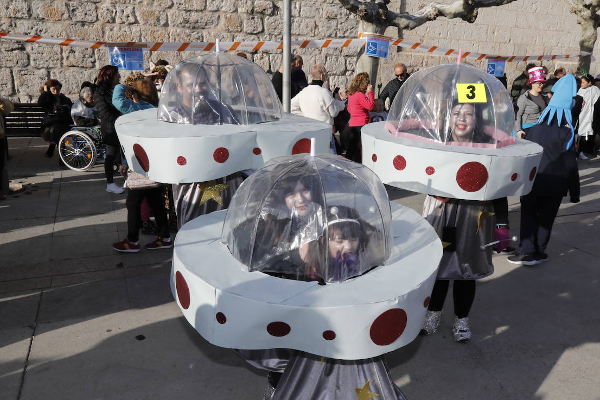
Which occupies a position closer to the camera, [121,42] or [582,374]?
[582,374]

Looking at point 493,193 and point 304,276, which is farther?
point 493,193

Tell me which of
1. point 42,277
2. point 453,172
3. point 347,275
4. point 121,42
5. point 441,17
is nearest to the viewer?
point 347,275

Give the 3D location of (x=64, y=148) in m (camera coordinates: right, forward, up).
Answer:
(-3.85, 8.42, 0.83)

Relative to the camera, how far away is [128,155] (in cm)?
412

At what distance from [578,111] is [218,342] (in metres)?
4.59

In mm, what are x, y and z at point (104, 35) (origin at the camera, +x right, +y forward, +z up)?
(-4226, 11192, 3574)

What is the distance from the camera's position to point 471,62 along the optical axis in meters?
14.7

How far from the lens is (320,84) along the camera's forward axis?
25.2 feet

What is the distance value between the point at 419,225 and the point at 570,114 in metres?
2.75

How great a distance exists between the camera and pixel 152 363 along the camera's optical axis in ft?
11.6

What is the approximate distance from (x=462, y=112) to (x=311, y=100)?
3.23m

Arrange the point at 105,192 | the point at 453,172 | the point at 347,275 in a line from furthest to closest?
1. the point at 105,192
2. the point at 453,172
3. the point at 347,275

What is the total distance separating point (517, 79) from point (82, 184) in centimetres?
1157

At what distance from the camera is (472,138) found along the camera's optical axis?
12.6 feet

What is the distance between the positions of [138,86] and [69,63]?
6.56 meters

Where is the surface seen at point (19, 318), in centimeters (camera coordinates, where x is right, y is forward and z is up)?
(-220, 403, -93)

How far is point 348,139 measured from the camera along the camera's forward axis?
8223 millimetres

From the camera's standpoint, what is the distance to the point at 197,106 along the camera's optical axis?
14.5 ft

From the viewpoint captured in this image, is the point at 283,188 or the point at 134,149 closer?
the point at 283,188

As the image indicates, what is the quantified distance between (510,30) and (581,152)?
6.02m

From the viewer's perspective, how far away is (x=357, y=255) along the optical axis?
98.1 inches

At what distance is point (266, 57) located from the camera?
12.7 metres
